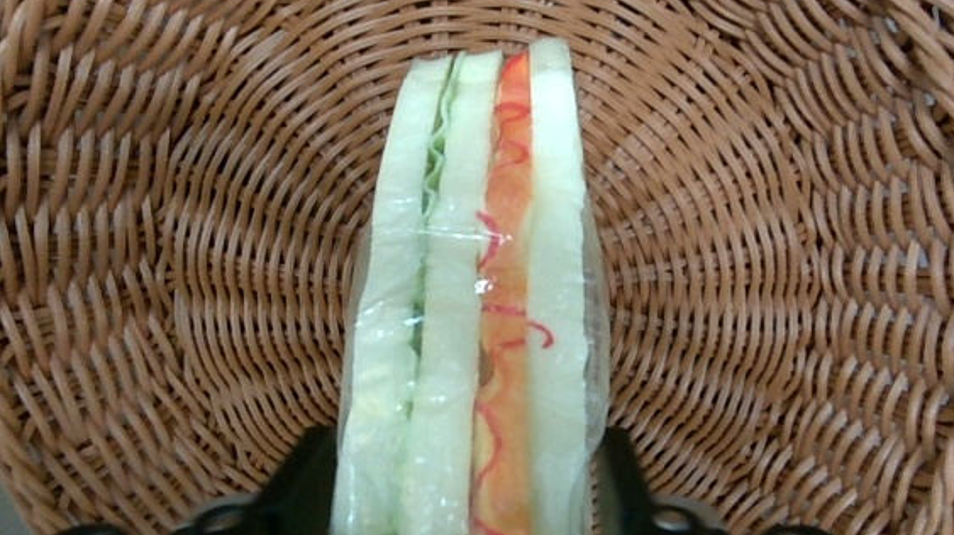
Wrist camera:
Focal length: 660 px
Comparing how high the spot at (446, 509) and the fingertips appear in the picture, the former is lower.
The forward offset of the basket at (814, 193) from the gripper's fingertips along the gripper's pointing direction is 5 cm.
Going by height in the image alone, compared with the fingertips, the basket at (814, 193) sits higher.
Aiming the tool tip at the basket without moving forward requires 11 cm to the right and 6 cm up.
